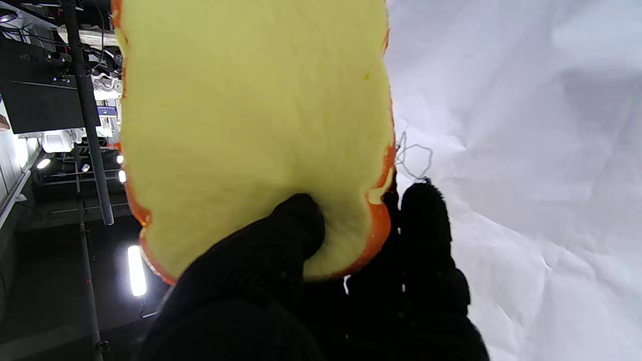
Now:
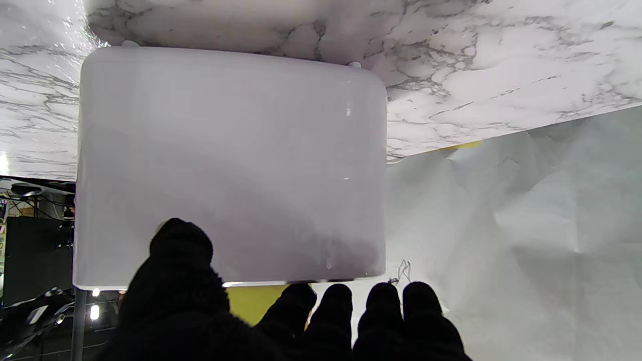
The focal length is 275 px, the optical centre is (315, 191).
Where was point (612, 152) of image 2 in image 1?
out of view
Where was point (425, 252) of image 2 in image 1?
[453, 83]
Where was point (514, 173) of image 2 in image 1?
out of view
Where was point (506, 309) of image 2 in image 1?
[533, 141]
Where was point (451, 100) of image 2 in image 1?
out of view
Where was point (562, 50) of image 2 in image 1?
out of view
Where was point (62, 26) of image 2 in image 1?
out of view
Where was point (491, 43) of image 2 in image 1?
out of view
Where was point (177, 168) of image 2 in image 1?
out of view
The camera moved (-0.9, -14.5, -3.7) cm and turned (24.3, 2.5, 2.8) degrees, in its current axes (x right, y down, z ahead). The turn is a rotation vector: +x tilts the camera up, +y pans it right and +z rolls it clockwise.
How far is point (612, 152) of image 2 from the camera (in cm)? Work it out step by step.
Match in image 1: out of view, so can't triangulate
Estimated depth ~ 51.4 cm
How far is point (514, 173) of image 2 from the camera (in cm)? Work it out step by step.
Match in image 1: out of view, so can't triangulate
Estimated depth ~ 65.6 cm
